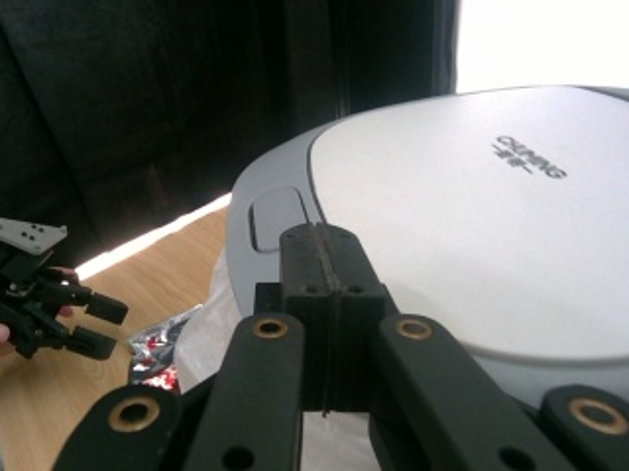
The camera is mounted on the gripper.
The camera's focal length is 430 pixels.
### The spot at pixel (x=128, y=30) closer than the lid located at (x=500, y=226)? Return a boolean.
false

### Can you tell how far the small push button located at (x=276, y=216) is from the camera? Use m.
0.161 m

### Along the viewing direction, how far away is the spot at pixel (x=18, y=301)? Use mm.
364 mm

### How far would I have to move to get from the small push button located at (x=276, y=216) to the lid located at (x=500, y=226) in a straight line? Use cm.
7.6 cm

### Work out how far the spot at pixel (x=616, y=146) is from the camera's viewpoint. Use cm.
16.7 cm

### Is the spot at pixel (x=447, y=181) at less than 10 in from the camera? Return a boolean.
true

